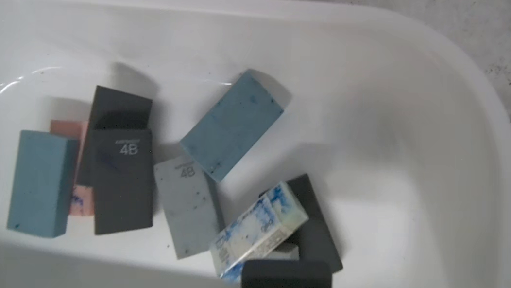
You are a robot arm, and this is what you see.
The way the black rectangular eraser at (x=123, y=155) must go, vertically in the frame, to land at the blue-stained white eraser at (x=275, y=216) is down.
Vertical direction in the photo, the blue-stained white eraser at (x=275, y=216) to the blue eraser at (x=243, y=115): up.
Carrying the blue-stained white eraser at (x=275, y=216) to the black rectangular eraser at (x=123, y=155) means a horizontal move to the left in the frame.
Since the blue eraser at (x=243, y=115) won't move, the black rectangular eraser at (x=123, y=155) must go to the right in the image to meet it.
